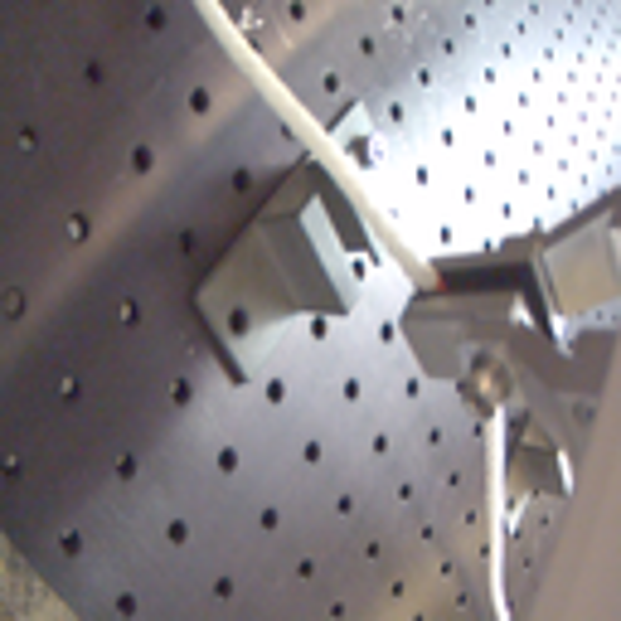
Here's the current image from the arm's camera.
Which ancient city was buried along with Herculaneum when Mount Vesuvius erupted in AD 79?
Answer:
Pompeii was buried by the eruption of Mount Vesuvius.
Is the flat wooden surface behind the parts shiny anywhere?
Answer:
It's shiny in places, but metal, not wood.
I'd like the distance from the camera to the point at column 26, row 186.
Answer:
Depth: 12.4 cm.
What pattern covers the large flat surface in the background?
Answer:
Rows of small round holes
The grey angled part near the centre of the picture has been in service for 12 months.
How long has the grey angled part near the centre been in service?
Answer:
12 months
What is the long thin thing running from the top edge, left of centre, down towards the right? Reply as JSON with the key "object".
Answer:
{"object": "cable"}
